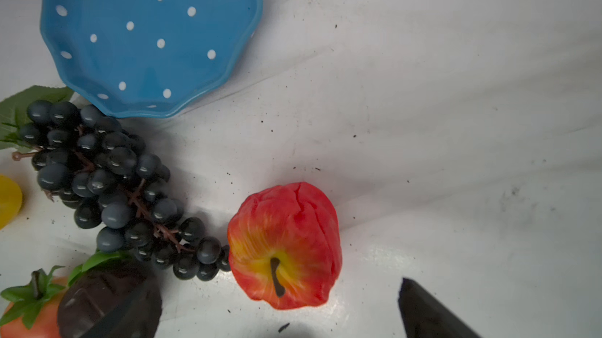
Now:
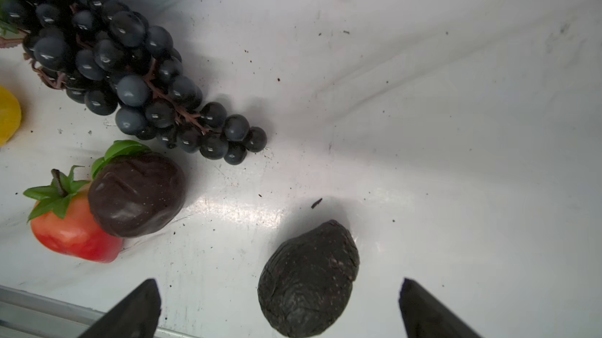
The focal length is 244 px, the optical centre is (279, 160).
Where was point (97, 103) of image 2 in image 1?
[84, 219]
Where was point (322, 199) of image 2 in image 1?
[289, 324]
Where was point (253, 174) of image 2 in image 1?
[224, 289]
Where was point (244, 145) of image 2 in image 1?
[216, 264]
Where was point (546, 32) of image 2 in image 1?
[500, 191]
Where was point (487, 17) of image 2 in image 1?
[444, 172]
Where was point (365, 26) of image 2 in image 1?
[334, 165]
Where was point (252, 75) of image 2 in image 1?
[232, 195]
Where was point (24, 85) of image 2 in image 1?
[30, 176]
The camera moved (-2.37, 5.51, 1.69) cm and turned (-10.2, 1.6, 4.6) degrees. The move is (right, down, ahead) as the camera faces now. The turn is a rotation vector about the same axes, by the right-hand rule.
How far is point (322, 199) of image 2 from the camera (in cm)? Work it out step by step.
Match in image 1: (289, 324)
Lens distortion: small, but non-square pixels can throw off triangulation
Depth ≈ 19.6 cm
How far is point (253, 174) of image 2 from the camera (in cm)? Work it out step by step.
Match in image 1: (224, 289)
Lens distortion: small, but non-square pixels can throw off triangulation
Depth ≈ 20.0 cm
